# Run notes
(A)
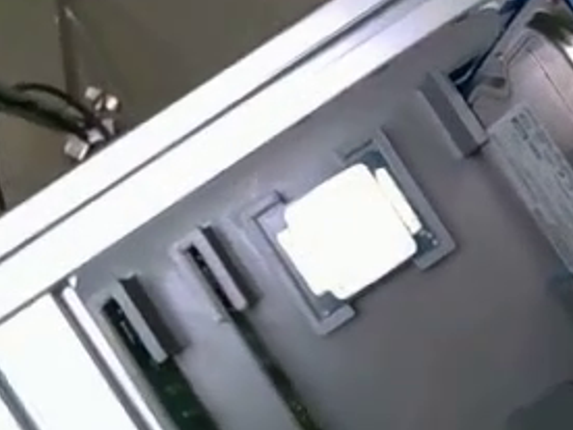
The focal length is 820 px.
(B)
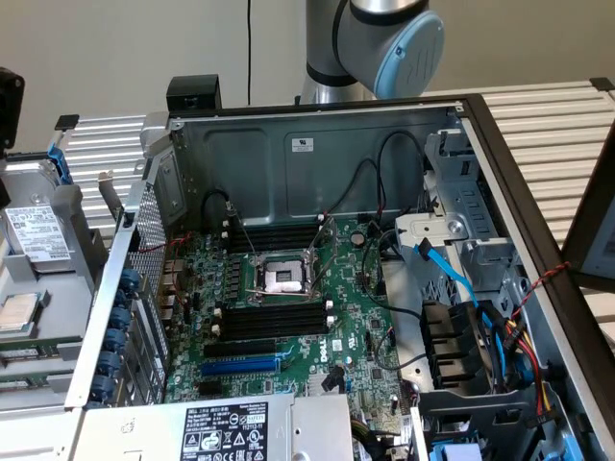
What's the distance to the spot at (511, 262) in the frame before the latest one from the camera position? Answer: ~321 mm.
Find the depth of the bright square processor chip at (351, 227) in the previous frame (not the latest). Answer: ~315 mm.
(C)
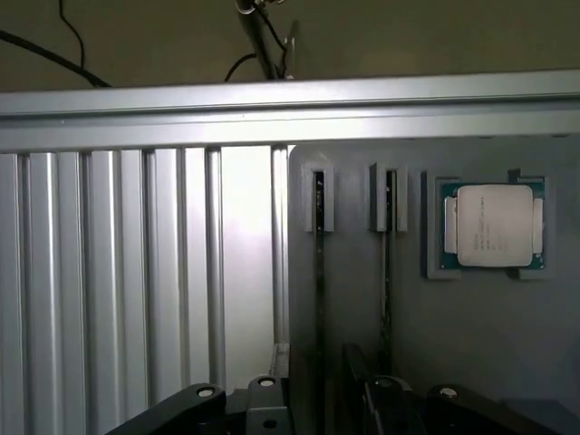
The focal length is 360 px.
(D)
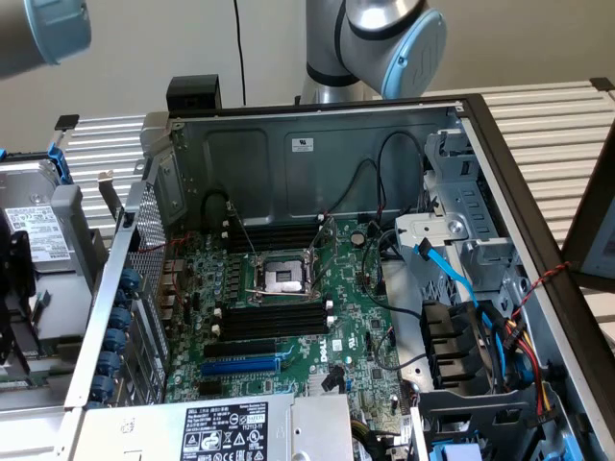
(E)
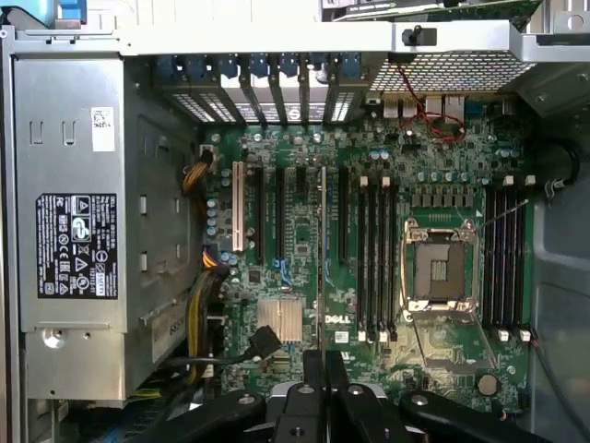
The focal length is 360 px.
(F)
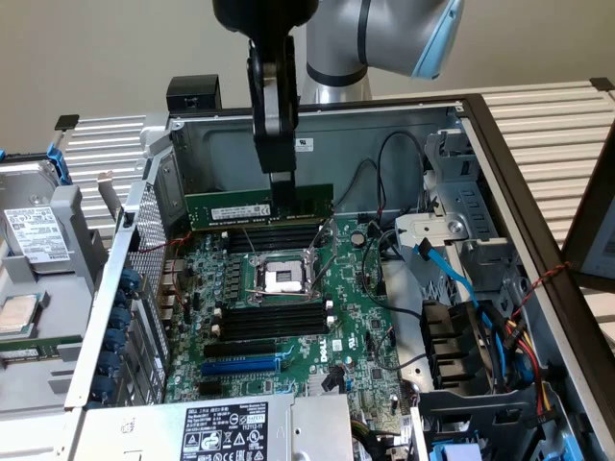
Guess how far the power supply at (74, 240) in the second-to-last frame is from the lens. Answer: ~217 mm.
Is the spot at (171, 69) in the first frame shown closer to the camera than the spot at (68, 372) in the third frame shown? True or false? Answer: False.
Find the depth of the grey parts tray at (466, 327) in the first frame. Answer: ~322 mm.
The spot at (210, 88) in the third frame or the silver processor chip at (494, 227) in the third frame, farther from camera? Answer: The spot at (210, 88) in the third frame.
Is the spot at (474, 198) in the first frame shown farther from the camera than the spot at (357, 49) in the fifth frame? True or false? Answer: True.
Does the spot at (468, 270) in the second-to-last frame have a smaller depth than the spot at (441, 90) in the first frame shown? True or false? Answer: False.
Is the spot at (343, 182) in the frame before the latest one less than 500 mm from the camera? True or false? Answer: True.
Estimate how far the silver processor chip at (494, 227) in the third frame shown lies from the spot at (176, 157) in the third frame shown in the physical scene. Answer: ~180 mm.
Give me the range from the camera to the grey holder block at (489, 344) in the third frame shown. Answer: ~195 mm.
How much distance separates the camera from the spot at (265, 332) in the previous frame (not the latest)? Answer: ~318 mm.
